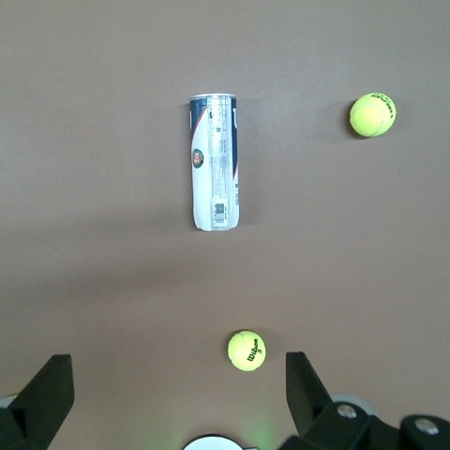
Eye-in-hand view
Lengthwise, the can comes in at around 20.8 cm.
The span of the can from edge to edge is 7.3 cm.
